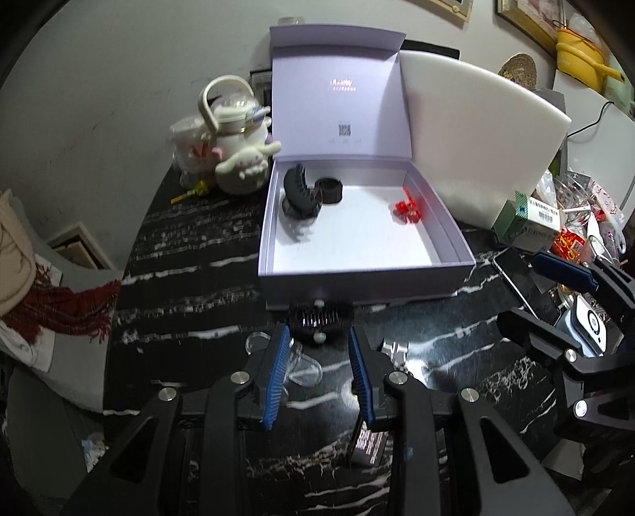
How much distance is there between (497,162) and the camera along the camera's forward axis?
254mm

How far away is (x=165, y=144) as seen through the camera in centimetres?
47.6

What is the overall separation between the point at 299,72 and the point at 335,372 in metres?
0.430

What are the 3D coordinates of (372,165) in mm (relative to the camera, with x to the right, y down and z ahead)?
(90, -166, 359)

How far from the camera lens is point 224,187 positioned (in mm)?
360

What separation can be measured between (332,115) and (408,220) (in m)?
0.202

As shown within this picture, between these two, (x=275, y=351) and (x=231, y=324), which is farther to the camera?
(x=231, y=324)

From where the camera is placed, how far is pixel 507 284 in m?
0.268

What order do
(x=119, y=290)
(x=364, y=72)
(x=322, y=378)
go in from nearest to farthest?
(x=322, y=378)
(x=119, y=290)
(x=364, y=72)

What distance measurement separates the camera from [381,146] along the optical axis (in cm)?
34.4

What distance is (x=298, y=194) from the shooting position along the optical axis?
0.944 feet

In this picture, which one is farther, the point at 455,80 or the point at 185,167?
the point at 185,167

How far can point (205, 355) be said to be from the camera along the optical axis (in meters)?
0.218

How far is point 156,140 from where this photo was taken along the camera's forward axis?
0.460 metres

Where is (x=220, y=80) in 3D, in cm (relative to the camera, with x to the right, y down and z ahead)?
(-13.6, -26.6, 24.8)

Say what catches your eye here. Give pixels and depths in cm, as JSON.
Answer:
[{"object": "box", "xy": [364, 274], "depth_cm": 21.8}, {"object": "black comb clip", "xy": [319, 320], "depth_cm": 22.0}]

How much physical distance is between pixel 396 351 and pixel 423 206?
225mm

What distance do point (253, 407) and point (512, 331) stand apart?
0.413 ft
